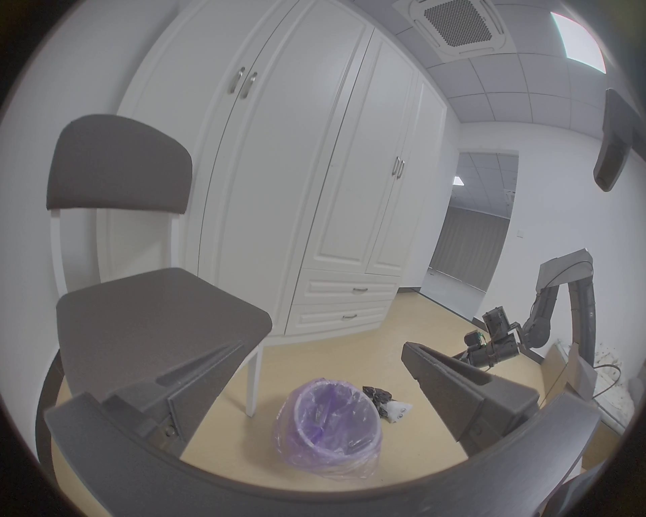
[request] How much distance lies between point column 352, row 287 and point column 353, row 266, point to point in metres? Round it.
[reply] 0.13
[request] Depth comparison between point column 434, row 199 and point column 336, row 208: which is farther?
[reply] point column 434, row 199
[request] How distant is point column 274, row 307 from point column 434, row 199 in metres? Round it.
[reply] 2.35
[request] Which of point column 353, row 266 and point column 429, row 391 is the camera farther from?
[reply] point column 353, row 266
